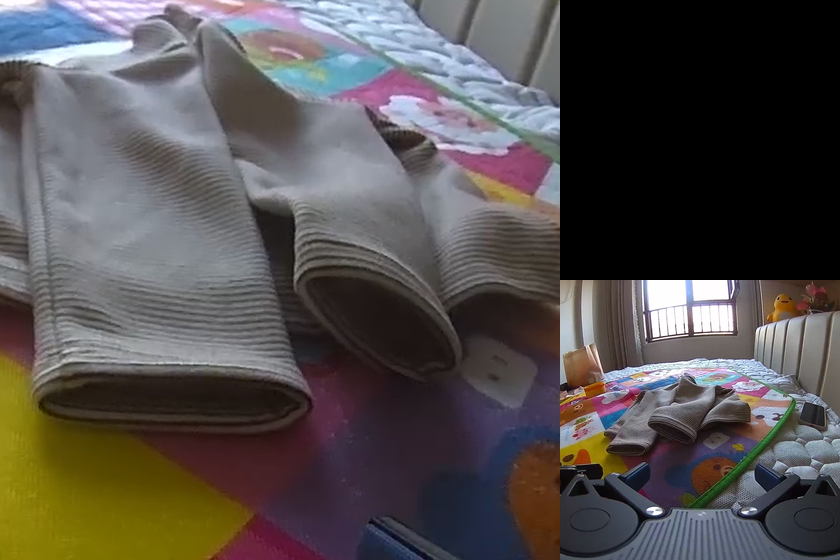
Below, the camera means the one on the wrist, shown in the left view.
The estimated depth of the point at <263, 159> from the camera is 41.7 cm.
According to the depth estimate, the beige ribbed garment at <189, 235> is 32.1 cm from the camera.
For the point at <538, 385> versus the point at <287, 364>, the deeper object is the point at <538, 385>.
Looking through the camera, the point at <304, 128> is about 47.2 cm away.
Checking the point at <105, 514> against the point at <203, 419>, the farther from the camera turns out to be the point at <203, 419>.
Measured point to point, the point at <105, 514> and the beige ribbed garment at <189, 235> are 14.6 cm apart.
